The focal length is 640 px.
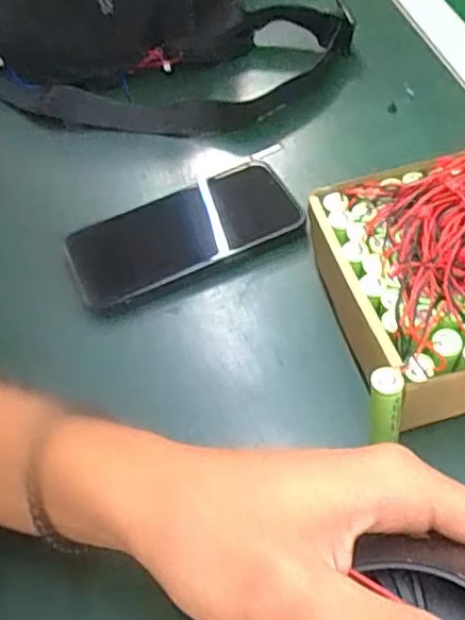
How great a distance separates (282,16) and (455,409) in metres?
0.373

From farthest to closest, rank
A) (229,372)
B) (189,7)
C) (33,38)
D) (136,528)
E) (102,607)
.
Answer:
(33,38) → (189,7) → (229,372) → (102,607) → (136,528)

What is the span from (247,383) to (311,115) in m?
0.233

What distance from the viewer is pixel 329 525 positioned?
0.634 feet

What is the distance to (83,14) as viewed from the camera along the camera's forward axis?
0.522 metres

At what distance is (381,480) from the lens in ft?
0.655

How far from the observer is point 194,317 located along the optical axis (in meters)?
0.384

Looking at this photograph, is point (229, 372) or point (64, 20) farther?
point (64, 20)

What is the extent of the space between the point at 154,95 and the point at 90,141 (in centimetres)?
6.2

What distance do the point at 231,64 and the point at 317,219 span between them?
9.78 inches

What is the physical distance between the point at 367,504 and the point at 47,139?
0.416m

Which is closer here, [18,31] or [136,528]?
[136,528]

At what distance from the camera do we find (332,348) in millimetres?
353

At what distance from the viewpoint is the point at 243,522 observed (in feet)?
0.640

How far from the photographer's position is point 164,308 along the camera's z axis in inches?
15.42

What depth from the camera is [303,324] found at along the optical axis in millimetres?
366

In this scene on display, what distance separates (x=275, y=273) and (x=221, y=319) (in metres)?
0.045

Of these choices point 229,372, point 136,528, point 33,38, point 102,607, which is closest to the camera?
point 136,528

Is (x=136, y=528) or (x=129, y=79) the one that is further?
(x=129, y=79)

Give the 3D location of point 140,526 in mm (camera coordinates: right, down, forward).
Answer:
(-28, 69, 206)

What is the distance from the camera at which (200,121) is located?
18.96 inches

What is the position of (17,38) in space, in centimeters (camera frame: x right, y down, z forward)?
(-18.7, -23.9, 58.8)

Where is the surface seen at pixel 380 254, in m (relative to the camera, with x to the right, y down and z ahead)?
(0.077, -0.029, 0.326)
